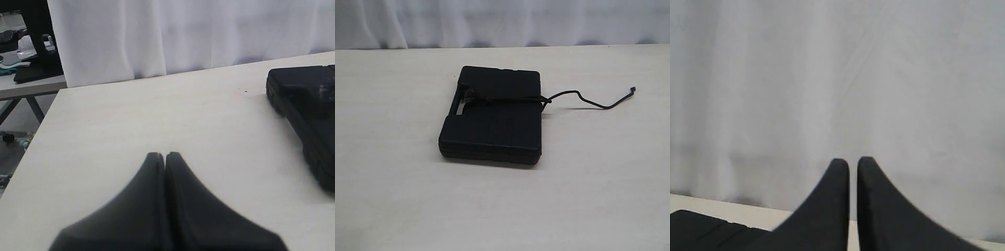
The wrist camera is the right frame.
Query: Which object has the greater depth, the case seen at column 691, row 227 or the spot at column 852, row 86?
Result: The spot at column 852, row 86.
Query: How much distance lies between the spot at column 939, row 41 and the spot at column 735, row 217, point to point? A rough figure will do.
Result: 57cm.
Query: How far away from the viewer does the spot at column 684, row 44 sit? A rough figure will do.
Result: 74cm.
